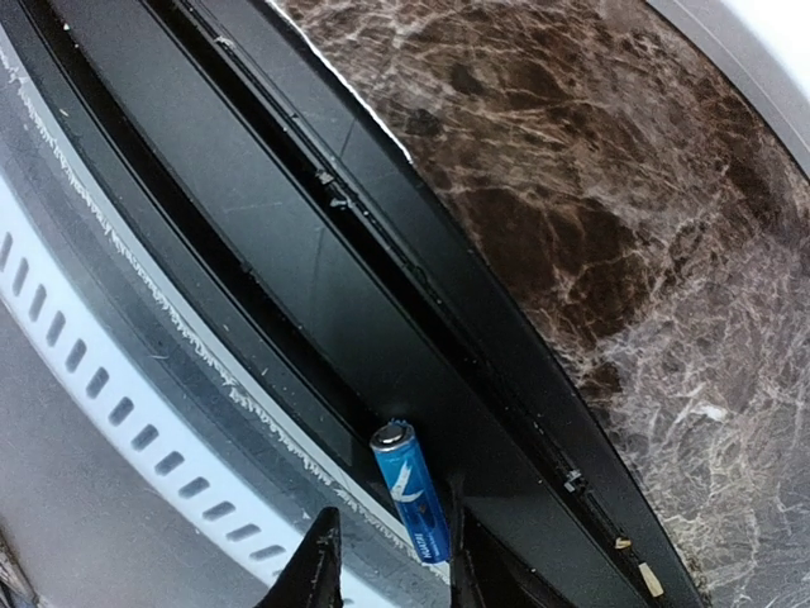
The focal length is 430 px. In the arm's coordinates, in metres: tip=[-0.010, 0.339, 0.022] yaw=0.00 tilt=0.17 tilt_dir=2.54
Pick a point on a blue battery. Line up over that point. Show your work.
Blue battery: pixel (395, 443)
Spot straight below the gripper: (394, 524)
Offset right in the image ≈ -0.001 m
Offset up in the image ≈ 0.021 m
Image right, in the arm's axes = (cos(yaw), sin(yaw)) = (cos(0.00), sin(0.00)) = (1.000, 0.000)
Image up, in the arm's axes = (-sin(yaw), cos(yaw)) = (0.000, 1.000)
Move = offset right · image right + offset up · image up = -0.001 · (1.000, 0.000) + 0.021 · (0.000, 1.000) = (-0.001, 0.021) m
Goal = tip + move = (-0.010, 0.339) + (-0.001, 0.021) = (-0.011, 0.360) m
Length of the move = √((-0.001)² + 0.021²) = 0.021 m
Already lined up (within 0.02 m)? 0.021 ≥ 0.02, so no
